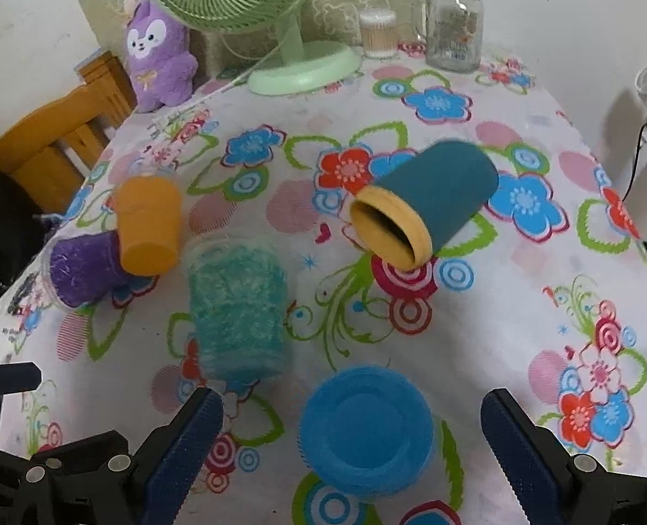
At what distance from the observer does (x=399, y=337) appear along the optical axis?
213 mm

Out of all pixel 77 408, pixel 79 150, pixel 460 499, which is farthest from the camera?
pixel 79 150

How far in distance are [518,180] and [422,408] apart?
25.0cm

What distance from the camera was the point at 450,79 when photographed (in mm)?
391

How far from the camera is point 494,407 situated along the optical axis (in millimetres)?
94

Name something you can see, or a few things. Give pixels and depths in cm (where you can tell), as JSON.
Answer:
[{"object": "purple cup", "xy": [83, 267], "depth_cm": 24.8}, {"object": "orange cup", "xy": [149, 228], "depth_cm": 25.5}, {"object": "cotton-swab box", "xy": [379, 34], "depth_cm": 42.2}, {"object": "purple plush toy", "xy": [160, 56], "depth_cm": 42.8}, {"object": "bright blue cup", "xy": [368, 431], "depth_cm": 11.7}, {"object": "glass jar", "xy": [455, 26]}]

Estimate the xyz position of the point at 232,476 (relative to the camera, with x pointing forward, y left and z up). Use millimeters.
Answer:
(181, 63, -137)

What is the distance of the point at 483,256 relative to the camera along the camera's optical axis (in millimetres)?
234

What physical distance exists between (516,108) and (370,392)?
39.3cm

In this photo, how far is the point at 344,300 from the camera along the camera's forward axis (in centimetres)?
23.6

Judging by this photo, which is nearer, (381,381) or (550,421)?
(381,381)

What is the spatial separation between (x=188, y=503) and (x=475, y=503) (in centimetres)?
18.9

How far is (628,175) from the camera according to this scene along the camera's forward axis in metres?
0.470

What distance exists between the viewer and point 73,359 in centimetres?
25.9

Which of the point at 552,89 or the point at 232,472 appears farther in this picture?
the point at 552,89

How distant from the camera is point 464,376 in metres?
0.190

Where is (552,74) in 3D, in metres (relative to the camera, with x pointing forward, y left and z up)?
(0.475, -0.433, 0.391)

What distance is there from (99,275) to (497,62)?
597mm
